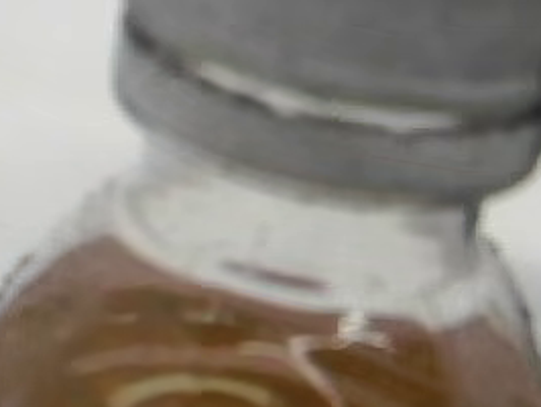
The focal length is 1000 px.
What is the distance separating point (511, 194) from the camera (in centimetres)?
51.2

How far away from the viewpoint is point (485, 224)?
0.481 meters

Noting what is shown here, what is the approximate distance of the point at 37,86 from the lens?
55.2cm

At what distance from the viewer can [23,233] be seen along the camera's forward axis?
16.46 inches

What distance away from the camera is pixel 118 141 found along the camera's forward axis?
507 millimetres

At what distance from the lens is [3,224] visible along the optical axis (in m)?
0.422

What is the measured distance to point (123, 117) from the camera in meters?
0.532
